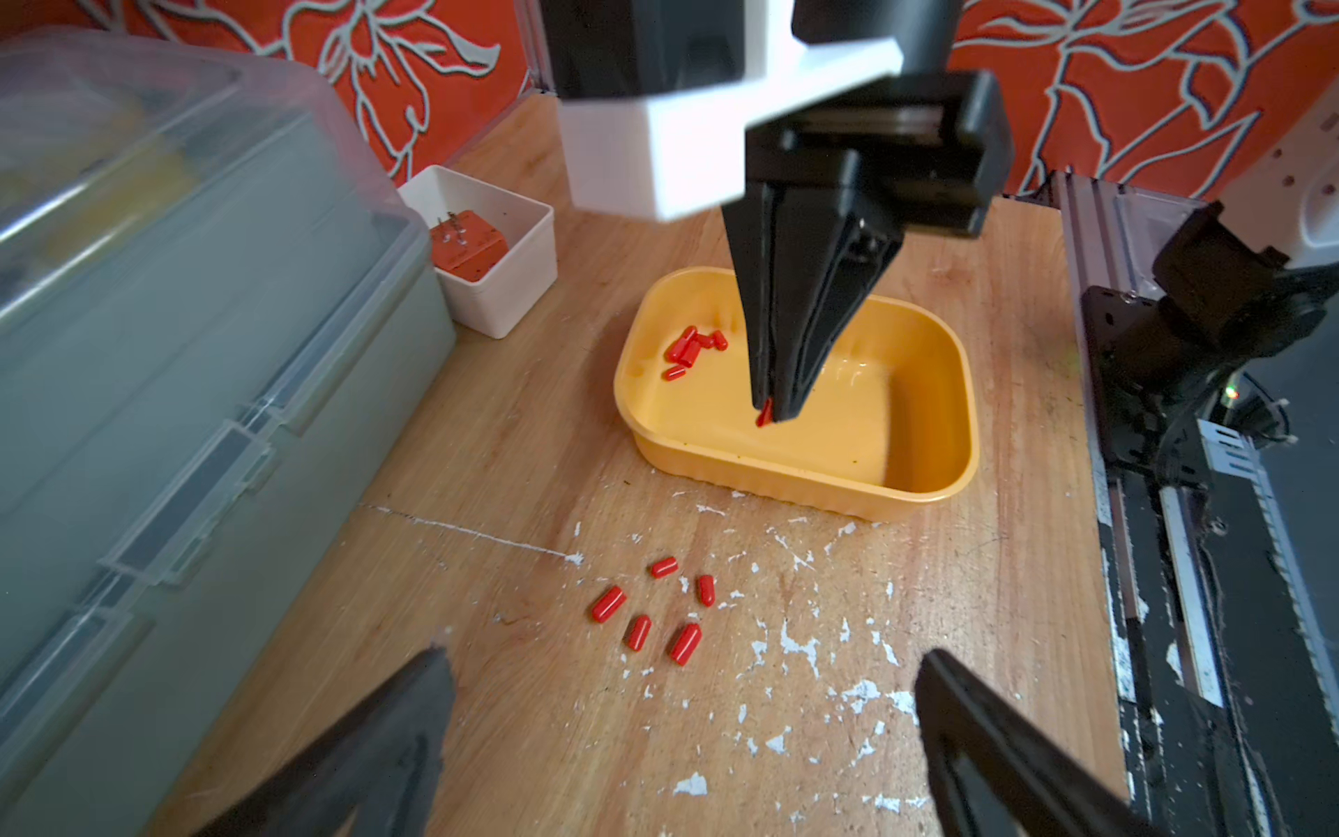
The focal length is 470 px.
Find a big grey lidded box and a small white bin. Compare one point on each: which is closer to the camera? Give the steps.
Big grey lidded box: at (181, 326), depth ≈ 22.3 cm
Small white bin: at (506, 291), depth ≈ 40.1 cm
Comparison: 22.3 < 40.1
Closer: big grey lidded box
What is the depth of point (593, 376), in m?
0.411
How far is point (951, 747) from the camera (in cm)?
8.2
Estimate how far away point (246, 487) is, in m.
0.236
